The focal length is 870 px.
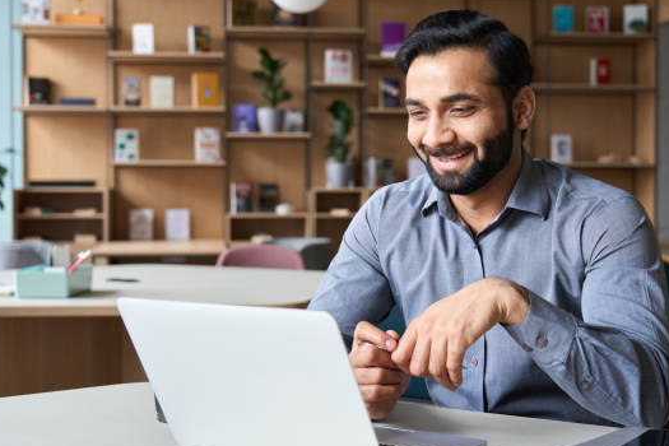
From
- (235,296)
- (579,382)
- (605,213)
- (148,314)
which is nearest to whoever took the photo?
(148,314)

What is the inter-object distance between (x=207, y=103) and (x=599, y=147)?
9.99 ft

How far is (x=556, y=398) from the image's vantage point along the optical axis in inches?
60.9

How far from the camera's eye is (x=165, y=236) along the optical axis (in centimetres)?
649

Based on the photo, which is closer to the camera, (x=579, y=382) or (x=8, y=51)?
(x=579, y=382)

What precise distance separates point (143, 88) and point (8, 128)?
1.02m

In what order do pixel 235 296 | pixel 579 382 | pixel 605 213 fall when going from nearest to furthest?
pixel 579 382 < pixel 605 213 < pixel 235 296

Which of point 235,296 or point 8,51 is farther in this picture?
point 8,51

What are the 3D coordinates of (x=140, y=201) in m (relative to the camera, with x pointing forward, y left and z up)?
(6.48, 1.44, 0.16)

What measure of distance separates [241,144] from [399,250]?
489cm

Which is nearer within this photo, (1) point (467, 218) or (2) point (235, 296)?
(1) point (467, 218)

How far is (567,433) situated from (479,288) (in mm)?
254

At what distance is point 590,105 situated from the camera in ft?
22.2

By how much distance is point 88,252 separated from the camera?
279 cm

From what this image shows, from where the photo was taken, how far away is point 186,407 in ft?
3.68

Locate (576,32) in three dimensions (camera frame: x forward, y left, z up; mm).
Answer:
(6470, -1813, 1426)

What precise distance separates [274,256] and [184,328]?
3.15 metres

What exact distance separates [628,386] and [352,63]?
17.6 feet

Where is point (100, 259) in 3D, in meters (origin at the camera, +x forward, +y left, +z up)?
(5.71, 1.53, -0.24)

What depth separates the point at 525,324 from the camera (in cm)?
122

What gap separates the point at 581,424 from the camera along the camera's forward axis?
4.19 ft

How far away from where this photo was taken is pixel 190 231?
6.53 metres

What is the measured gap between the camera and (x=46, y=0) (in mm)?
6087
